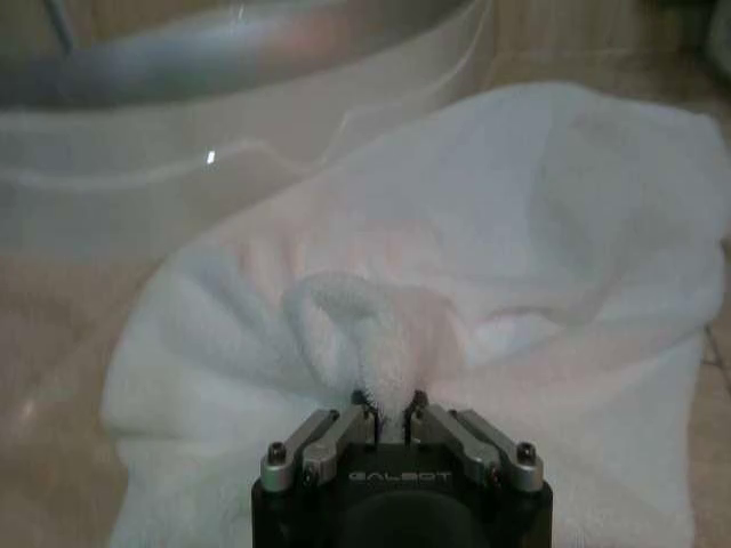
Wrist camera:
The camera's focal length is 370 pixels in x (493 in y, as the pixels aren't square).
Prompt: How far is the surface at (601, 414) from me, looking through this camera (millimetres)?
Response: 265

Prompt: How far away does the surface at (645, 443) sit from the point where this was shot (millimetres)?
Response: 257

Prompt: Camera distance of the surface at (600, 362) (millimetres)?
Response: 284

